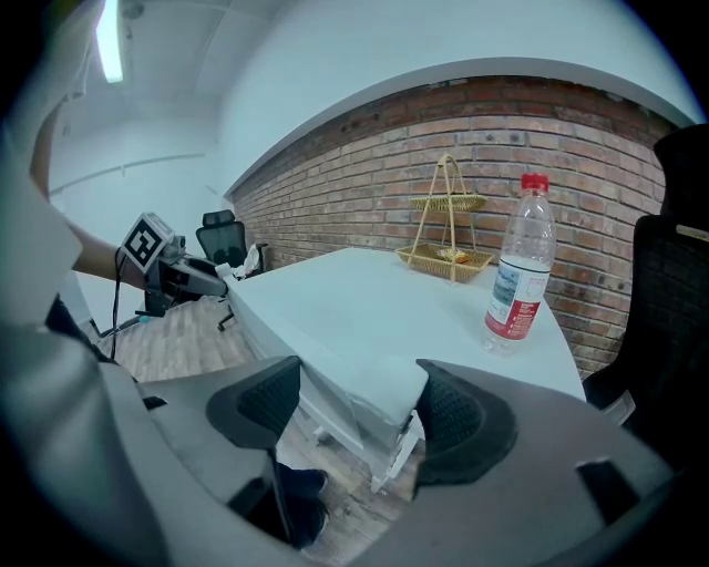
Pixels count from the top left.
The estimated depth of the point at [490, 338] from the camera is 7 inches.
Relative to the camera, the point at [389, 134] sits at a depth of 22 inches.
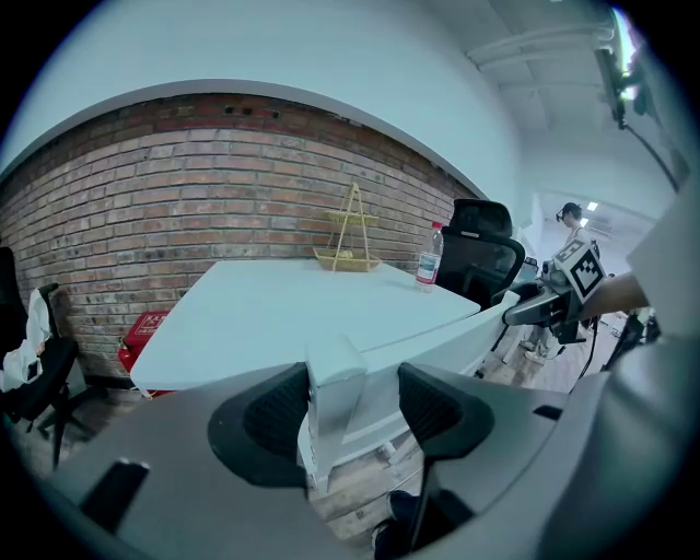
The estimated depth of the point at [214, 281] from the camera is 15 inches.
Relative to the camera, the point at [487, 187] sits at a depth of 44 inches.
